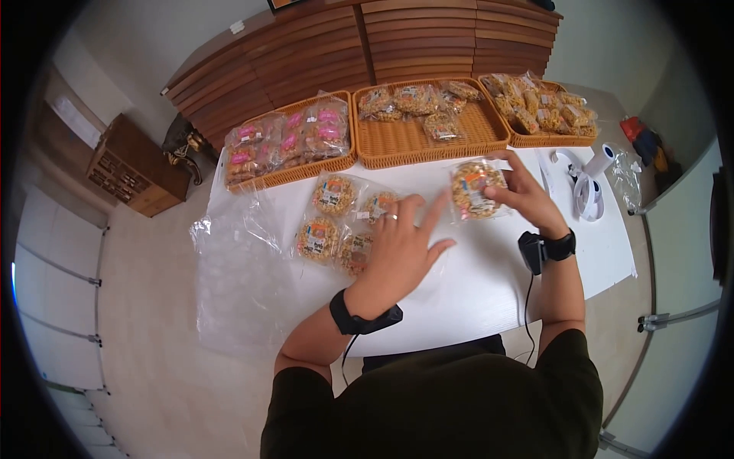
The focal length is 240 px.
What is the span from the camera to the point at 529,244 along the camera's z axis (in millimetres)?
275

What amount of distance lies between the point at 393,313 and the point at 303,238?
0.212 meters

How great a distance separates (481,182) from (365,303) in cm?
22.1

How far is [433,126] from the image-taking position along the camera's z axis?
1.576 ft

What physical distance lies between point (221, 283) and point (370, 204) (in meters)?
0.377

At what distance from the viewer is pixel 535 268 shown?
288mm

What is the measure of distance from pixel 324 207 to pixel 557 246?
393 mm

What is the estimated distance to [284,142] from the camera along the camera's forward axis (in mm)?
492

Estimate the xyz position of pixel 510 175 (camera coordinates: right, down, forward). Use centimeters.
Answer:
(20.1, -7.3, 28.6)

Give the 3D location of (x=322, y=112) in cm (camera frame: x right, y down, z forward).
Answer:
(-10.9, -26.7, 49.6)

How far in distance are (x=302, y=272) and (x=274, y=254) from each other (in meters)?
0.072

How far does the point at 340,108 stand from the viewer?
51.7 centimetres

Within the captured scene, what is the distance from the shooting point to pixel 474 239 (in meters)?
0.411

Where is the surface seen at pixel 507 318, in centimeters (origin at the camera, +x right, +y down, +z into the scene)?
(24.9, 16.4, 34.9)

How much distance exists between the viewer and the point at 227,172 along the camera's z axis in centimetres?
49.1

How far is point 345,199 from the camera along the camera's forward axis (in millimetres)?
429

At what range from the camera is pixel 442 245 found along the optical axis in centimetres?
29.3

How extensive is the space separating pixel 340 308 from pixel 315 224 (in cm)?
18.6
